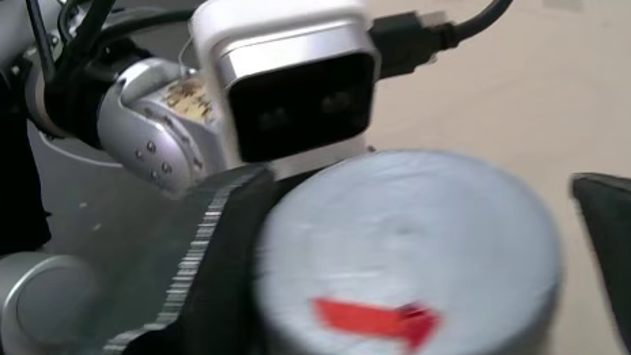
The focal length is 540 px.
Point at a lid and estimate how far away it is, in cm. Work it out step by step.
Pixel: (408, 276)
Opposite edges: (255, 275), (555, 312)
Size in the image = sqrt((555 - 255)^2 + (312 - 275)^2) = 302 px
True size: about 4.4 cm
Depth = focal length * true size / size in the image = 540 * 4.4 / 302 = 7.9 cm
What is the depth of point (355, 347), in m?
0.070
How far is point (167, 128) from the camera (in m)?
0.234
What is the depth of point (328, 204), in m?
0.091
